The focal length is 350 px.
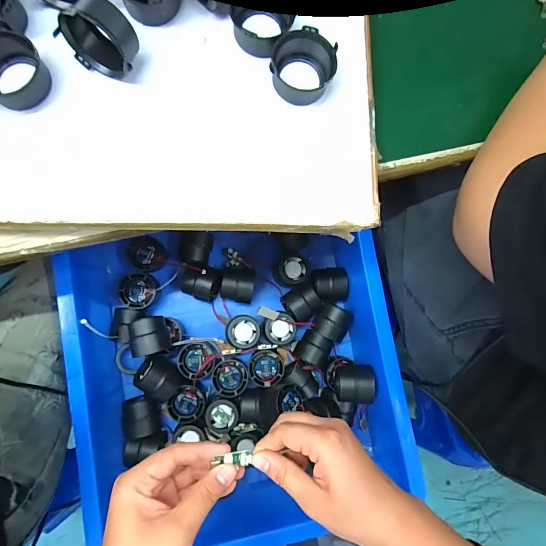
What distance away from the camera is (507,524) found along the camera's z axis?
3.492ft

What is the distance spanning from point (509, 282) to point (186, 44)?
1.095 feet

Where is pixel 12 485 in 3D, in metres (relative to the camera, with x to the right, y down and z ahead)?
(-0.309, 0.252, 0.412)

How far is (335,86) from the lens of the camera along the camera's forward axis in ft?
1.023

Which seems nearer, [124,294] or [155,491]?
[155,491]

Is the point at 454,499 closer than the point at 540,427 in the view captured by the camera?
No

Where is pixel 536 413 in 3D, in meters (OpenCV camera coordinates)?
(0.285, 0.153, 0.377)

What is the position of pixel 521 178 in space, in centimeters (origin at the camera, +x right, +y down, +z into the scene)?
(18.4, -7.0, 25.8)

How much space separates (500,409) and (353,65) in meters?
0.421

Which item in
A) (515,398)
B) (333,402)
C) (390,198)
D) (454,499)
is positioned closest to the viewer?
(515,398)

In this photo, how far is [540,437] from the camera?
384 millimetres

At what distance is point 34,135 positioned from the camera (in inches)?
11.65

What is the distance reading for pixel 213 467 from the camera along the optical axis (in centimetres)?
26.4

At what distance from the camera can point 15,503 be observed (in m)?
0.415

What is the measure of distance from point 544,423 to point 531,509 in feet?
3.384

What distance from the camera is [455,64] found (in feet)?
1.144

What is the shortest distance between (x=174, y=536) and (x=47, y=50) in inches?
15.05

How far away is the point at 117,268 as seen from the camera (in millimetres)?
568

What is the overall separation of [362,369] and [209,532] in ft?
0.984

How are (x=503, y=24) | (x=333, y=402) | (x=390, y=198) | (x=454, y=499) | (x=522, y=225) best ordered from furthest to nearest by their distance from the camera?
1. (x=454, y=499)
2. (x=333, y=402)
3. (x=390, y=198)
4. (x=503, y=24)
5. (x=522, y=225)

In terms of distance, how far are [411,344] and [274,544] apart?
1.033ft

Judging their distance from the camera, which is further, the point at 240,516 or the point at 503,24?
the point at 240,516

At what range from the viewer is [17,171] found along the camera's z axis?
0.298m
